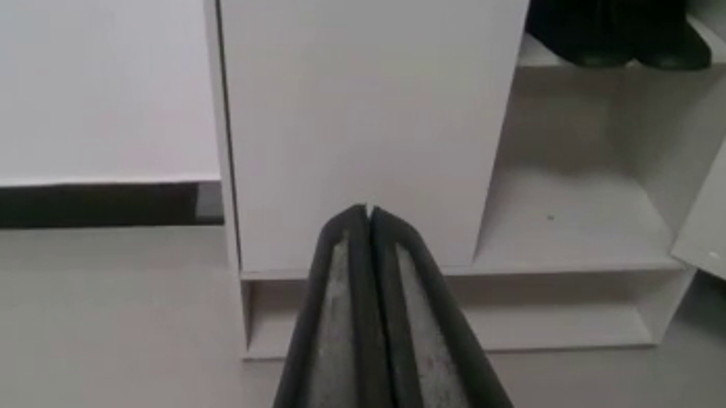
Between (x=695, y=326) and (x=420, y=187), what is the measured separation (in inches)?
20.03

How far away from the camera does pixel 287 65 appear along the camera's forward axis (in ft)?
1.958

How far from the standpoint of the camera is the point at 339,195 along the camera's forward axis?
2.259 ft

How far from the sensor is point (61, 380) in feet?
2.647

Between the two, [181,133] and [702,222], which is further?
[181,133]

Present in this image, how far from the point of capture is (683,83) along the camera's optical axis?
0.825 m

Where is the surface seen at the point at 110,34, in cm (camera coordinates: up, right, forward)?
(21.4, -31.9, 86.2)

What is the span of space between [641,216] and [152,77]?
0.652 meters

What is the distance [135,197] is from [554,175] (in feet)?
1.945

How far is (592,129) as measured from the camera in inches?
39.98

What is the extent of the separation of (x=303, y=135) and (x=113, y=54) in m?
0.378

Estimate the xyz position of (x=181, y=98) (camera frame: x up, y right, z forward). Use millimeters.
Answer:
(142, -247, 925)

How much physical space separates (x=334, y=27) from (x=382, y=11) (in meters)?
0.041

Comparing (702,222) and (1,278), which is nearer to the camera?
(702,222)

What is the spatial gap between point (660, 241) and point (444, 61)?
399mm

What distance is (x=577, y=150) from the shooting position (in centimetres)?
98.1

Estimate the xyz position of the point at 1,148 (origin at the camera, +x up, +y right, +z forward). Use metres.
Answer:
(0.079, -0.508, 0.932)

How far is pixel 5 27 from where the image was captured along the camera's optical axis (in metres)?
0.840

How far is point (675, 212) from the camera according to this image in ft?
2.741

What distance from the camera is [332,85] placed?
0.615 metres
